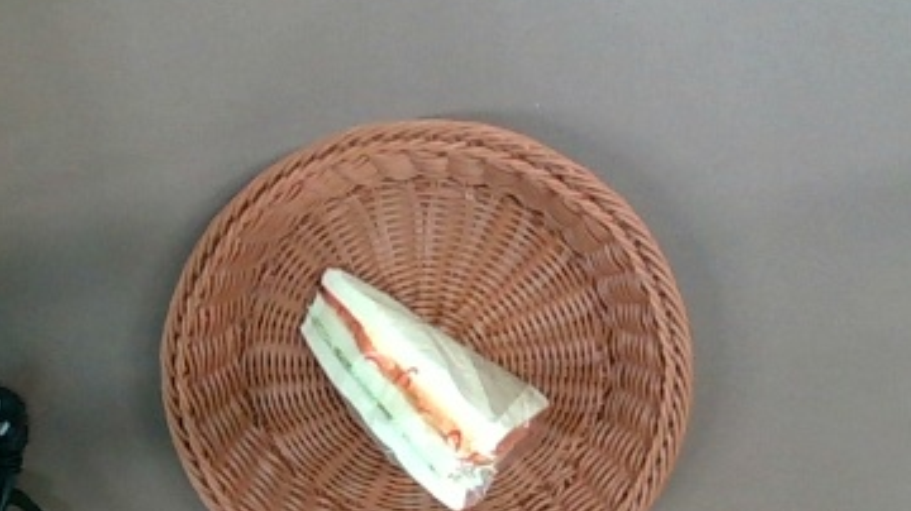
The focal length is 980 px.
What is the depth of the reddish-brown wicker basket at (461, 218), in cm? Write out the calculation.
Actual size ≈ 29.2 cm
Edges: (163, 369), (689, 369)
Size in pixels = 689 − 163 = 526 px
Depth = focal length × actual size / size in pixels = 980 × 29.2 / 526 = 54.4 cm
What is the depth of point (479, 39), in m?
0.553
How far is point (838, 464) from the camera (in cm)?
60.5
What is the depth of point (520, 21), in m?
0.550
